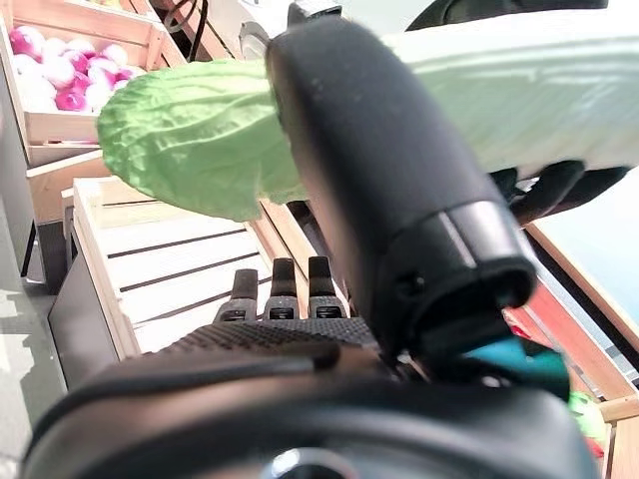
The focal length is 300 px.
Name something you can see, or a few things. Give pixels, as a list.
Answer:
- cabbage [181,131]

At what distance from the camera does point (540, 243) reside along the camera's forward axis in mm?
783

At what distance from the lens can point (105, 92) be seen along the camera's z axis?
2.419ft
